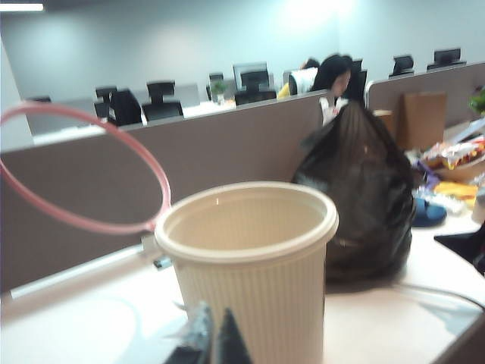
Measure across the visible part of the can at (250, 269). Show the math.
True size ≈ 19.2 cm
Opposite edges: (174, 261), (324, 278)
Apparent size = sqrt((324 - 174)^2 + (278 - 261)^2) = 151 px
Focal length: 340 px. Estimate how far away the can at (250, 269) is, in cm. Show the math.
Depth = focal length * true size / apparent size = 340 * 19.2 / 151 = 43.2 cm
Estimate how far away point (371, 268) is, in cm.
66.8
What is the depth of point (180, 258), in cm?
40.7
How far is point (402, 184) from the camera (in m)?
0.623
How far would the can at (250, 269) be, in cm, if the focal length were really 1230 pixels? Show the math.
Depth = focal length * true size / apparent size = 1230 * 19.2 / 151 = 156.4 cm
